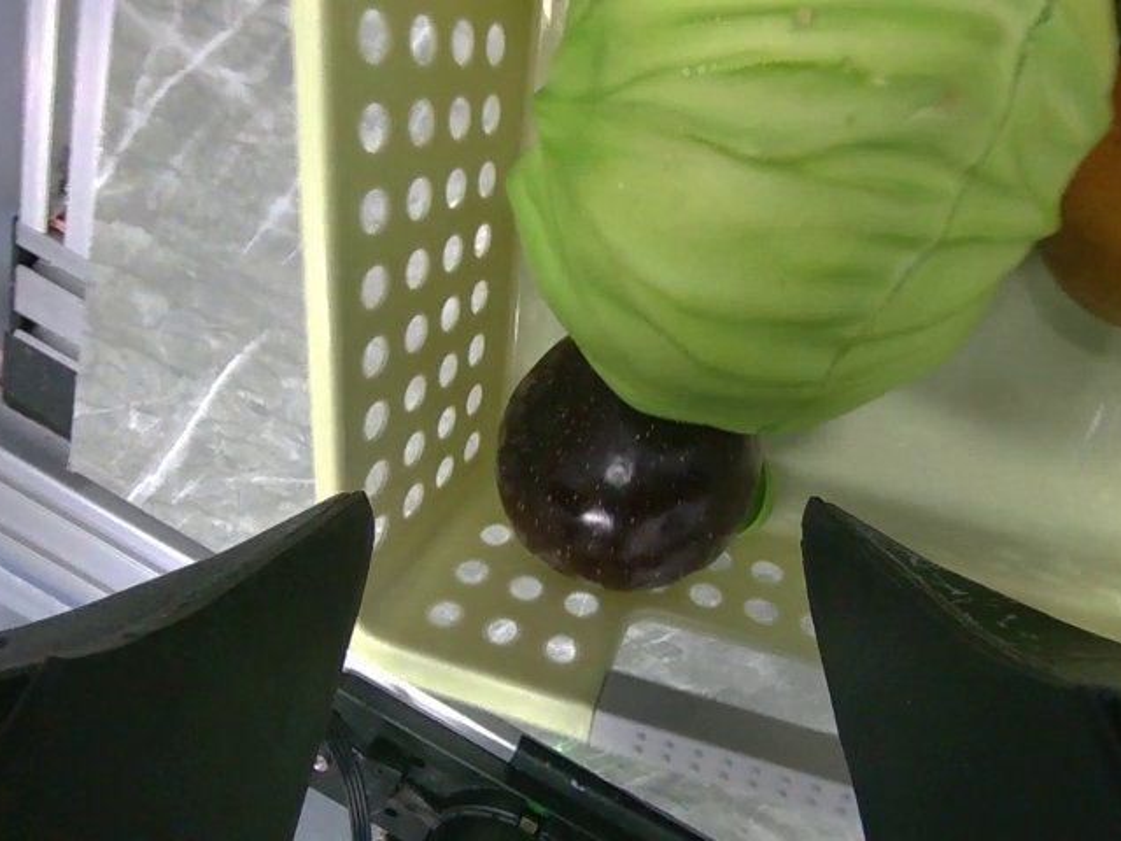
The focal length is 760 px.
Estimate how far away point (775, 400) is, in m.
0.115
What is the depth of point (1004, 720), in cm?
7.1
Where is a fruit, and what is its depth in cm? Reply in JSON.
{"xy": [631, 489], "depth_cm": 15.9}
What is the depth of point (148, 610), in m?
0.087
